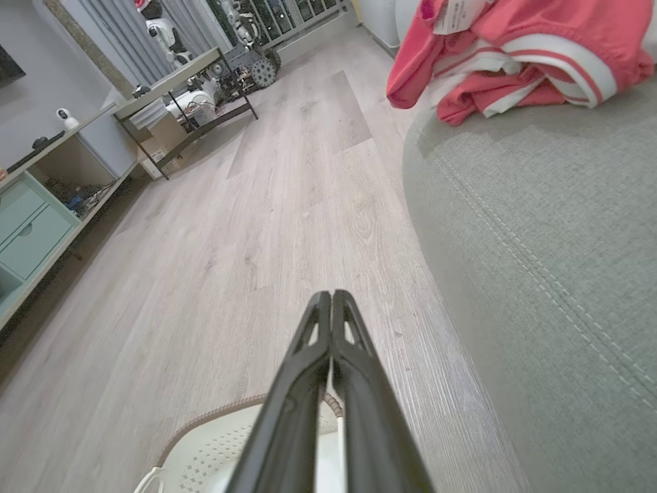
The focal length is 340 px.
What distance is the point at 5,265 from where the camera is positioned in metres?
1.355

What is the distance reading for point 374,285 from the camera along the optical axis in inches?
30.45

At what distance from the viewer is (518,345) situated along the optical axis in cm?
23.8

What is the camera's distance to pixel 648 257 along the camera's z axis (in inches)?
7.61

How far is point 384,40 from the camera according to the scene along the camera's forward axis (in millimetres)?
1759

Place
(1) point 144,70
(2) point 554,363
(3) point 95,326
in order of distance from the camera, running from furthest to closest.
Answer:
(1) point 144,70
(3) point 95,326
(2) point 554,363

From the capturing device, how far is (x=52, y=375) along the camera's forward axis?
44.97 inches

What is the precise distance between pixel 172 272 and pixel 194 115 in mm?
1968

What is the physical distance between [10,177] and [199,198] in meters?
0.783

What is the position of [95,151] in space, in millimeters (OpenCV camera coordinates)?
(-1375, -559, 2007)

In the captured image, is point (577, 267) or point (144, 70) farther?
point (144, 70)

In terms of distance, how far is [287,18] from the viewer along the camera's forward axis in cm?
352.8

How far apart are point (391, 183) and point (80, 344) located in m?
1.206

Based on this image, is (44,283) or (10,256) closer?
(10,256)

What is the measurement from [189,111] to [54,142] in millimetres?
1152

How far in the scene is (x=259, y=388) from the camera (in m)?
0.706

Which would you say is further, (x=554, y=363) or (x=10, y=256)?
(x=10, y=256)

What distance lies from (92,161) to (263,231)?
1.535 metres

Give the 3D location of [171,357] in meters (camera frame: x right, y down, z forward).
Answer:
(-0.416, 0.296, 0.907)

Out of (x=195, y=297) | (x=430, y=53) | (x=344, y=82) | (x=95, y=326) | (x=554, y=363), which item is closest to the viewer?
(x=554, y=363)

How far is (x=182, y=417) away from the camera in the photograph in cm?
74.2

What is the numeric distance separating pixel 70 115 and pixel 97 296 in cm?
157.7

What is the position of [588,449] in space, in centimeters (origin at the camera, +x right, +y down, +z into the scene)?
(14.8, 11.6, 19.1)
